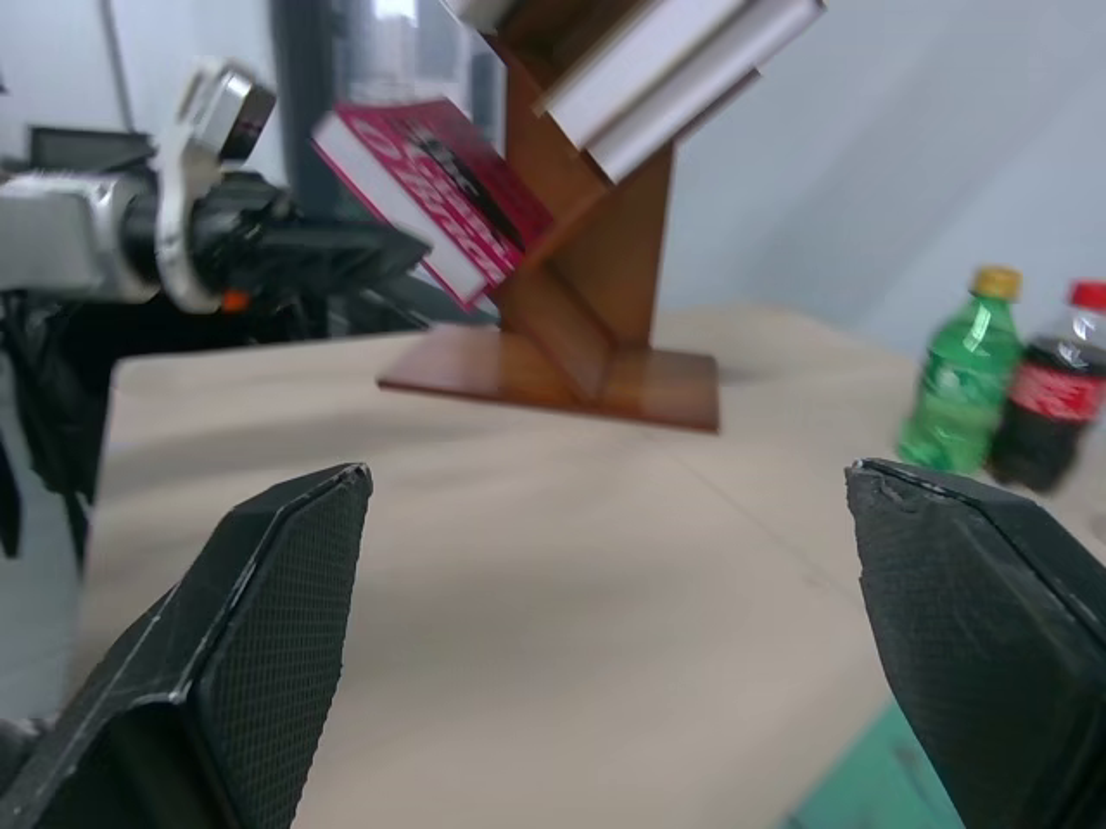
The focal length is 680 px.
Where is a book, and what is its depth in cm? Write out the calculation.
Position in the image: (417, 163)
Endpoints: (363, 105), (516, 267)
Span in pixels = √((516 − 363)² + (267 − 105)²) = 223 px
Physical span ≈ 16.0 cm
Depth = focal length × physical span / span in pixels = 680 × 16.0 / 223 = 48.8 cm
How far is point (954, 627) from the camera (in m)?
0.07
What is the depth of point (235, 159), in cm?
36.3
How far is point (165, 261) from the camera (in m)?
0.34
